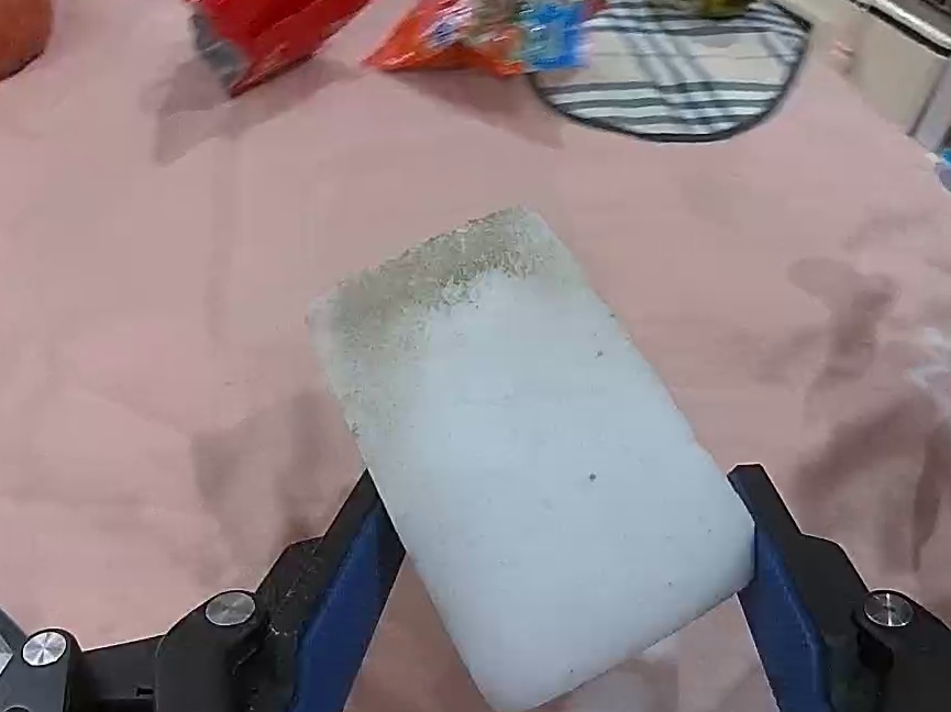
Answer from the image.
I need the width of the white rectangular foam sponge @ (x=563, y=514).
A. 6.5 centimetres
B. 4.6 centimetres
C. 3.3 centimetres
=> B. 4.6 centimetres
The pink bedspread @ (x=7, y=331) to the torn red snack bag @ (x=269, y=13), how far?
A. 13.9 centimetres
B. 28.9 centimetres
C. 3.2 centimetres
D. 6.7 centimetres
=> A. 13.9 centimetres
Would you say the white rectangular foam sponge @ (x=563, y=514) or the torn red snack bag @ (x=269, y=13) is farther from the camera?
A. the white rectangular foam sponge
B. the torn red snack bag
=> B. the torn red snack bag
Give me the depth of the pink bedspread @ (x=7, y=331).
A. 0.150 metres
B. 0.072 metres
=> A. 0.150 metres
